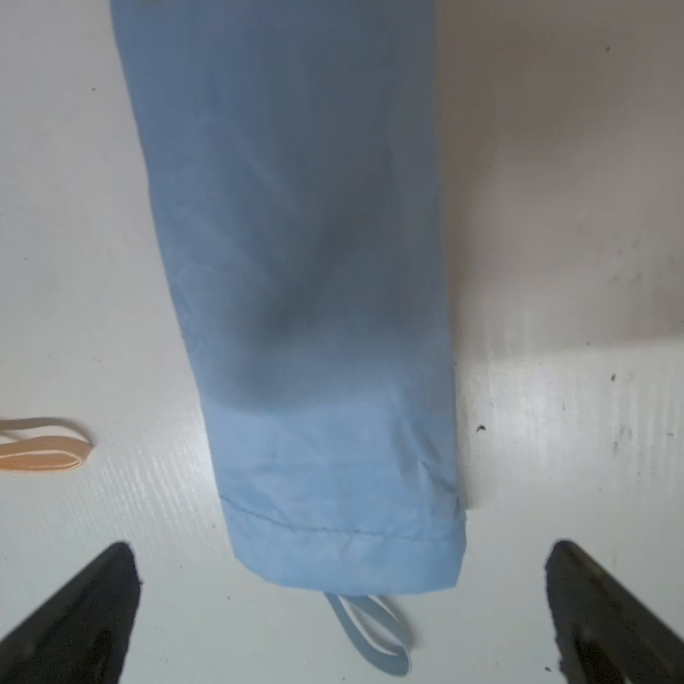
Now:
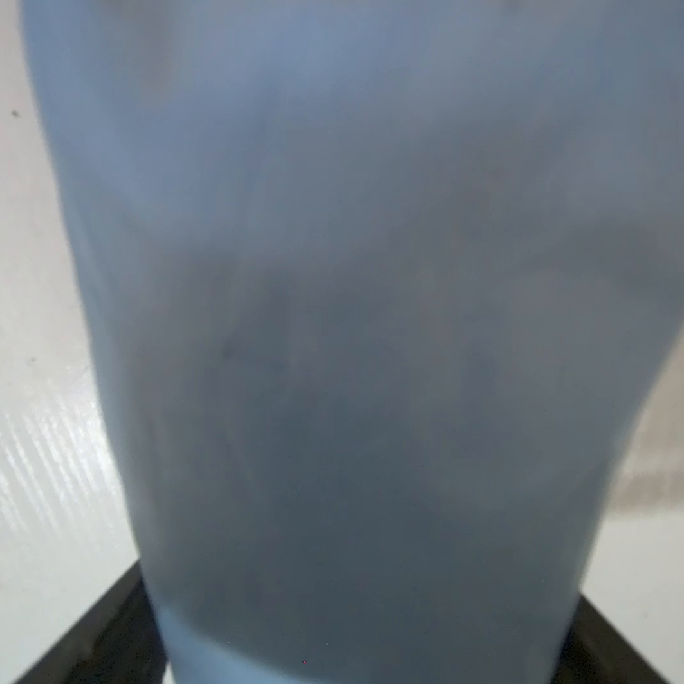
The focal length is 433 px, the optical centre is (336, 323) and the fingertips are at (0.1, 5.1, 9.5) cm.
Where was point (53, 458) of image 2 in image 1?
[134, 334]
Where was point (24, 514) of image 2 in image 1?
[115, 381]
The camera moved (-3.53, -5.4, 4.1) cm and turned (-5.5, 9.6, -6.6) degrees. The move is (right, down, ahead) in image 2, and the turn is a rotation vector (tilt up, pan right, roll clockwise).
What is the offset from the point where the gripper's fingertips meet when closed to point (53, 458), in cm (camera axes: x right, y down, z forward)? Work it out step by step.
Same point in image 1: (134, 334)
Lens distortion: small
Without the rotation = (134, 334) rotated by (5.5, -9.6, 6.6) degrees = (39, 261)
Disparity in y = 261 − 458 = -197 px
Pixels from centre = 261 − 323 = -62 px
Depth = (focal length × move down − pixels from centre × move ahead) / disparity = (433 × (-5.4) − (-62) × 4.1) / (-197) = (-2338.2 − (-254.2)) / (-197) = -2084 / (-197) = 10.6 cm
Right of the camera ≈ -7.0 cm
Down from the camera ≈ 3.1 cm
Offset = (right, down, depth) − fingertips = (-7.0, 3.1, 10.6) − (0.1, 5.1, 9.5) = (-7.1, -2.0, 1.1) cm
Between the fingers? no
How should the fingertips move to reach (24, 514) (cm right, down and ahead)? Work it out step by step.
Same point in image 1: (115, 381)
Lens distortion: small
Without the rotation = (115, 381) rotated by (5.5, -9.6, 6.6) degrees = (12, 310)
Disparity in y = 310 − 514 = -204 px
Pixels from centre = 310 − 323 = -13 px
Depth = (focal length × move down − pixels from centre × move ahead) / disparity = (433 × (-5.4) − (-13) × 4.1) / (-204) = (-2338.2 − (-53.3)) / (-204) = -2284.9 / (-204) = 11.2 cm
Right of the camera ≈ -8.1 cm
Down from the camera ≈ 4.6 cm
Offset = (right, down, depth) − fingertips = (-8.1, 4.6, 11.2) − (0.1, 5.1, 9.5) = (-8.2, -0.5, 1.7) cm
Between the fingers? no
